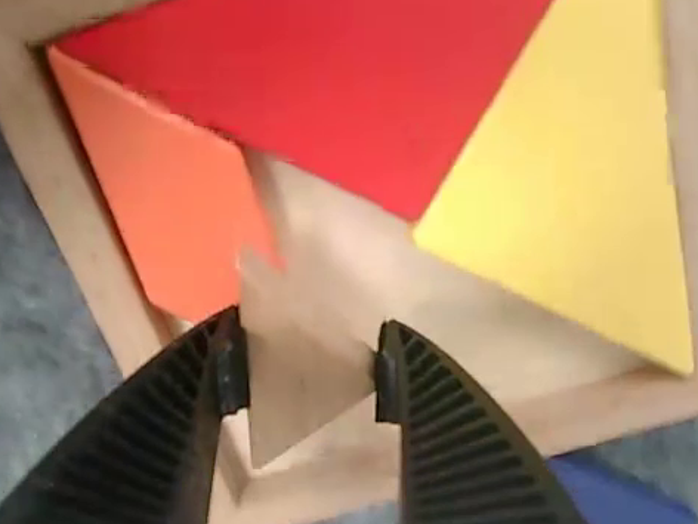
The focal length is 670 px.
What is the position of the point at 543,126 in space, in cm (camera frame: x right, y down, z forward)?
(3.5, -2.4, 12.3)

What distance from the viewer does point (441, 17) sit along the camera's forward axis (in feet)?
0.368

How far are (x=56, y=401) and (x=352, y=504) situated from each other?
7.1 centimetres

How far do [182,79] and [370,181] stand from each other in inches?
1.49

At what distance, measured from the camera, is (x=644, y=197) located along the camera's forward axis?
13.1 centimetres

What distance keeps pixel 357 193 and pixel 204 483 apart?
0.056 meters

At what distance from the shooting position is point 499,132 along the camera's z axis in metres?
0.122

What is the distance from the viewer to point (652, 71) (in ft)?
0.397

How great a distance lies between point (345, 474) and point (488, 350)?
0.138 ft

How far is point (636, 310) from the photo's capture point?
142 millimetres

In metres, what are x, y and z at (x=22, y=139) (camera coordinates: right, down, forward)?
(-0.058, -0.022, 0.115)

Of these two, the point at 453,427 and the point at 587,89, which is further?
the point at 587,89

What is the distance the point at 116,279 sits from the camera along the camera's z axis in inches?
5.02

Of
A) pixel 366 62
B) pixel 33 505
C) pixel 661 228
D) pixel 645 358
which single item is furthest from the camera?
pixel 645 358

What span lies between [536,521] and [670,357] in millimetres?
80

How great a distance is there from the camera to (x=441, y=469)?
91 mm

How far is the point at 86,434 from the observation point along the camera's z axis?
0.298ft

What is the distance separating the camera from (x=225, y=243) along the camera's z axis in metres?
0.126

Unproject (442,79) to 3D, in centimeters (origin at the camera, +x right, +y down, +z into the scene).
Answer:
(1.6, -3.2, 11.7)

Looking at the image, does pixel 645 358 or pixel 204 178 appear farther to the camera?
pixel 645 358

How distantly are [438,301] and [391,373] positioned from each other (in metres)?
0.034

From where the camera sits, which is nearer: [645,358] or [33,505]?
[33,505]

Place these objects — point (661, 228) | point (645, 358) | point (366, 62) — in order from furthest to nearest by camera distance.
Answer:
1. point (645, 358)
2. point (661, 228)
3. point (366, 62)
